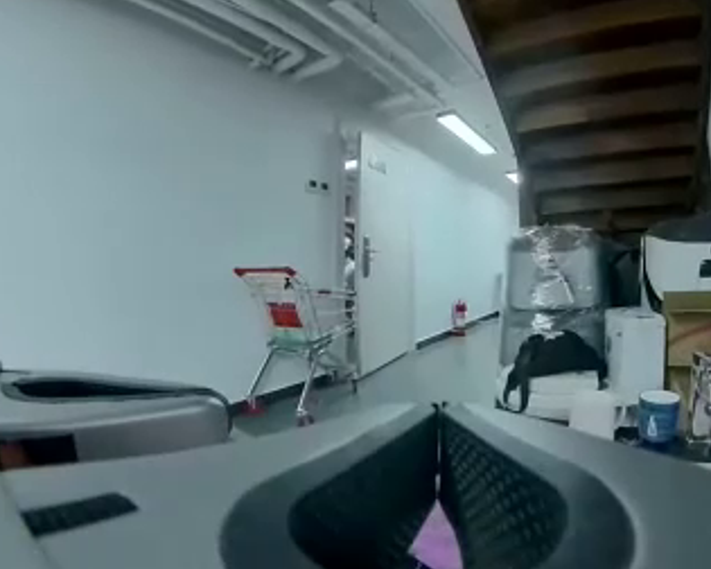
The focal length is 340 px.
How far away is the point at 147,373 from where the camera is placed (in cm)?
171.7

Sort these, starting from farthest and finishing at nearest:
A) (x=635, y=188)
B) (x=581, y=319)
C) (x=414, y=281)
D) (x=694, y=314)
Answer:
(x=414, y=281)
(x=635, y=188)
(x=581, y=319)
(x=694, y=314)

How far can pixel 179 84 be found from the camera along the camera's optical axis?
171.6 centimetres

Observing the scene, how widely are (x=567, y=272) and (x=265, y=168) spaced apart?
1.92 m

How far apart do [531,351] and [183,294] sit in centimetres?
175.1

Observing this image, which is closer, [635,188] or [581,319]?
[581,319]

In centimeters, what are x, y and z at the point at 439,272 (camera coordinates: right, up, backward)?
(94.6, 13.3, -381.9)

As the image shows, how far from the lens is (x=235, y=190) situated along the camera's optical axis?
2056 mm

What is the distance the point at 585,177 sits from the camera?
195.2 cm

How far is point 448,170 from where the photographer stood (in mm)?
3971

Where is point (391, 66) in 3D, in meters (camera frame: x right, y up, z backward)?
(0.188, 1.484, -2.048)

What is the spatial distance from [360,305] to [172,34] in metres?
2.21

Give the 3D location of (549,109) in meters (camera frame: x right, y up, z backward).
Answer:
(1.166, 1.085, -1.690)

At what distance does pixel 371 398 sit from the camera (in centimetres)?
234.3

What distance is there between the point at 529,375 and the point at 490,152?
3182 millimetres

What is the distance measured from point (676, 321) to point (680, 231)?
1.500 ft

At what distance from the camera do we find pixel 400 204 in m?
3.16

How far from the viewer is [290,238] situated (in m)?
2.37

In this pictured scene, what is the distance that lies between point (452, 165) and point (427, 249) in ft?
4.41

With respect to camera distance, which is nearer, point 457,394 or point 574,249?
point 574,249

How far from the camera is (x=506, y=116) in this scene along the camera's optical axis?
1785 millimetres

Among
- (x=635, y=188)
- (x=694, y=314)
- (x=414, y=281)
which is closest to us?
(x=694, y=314)
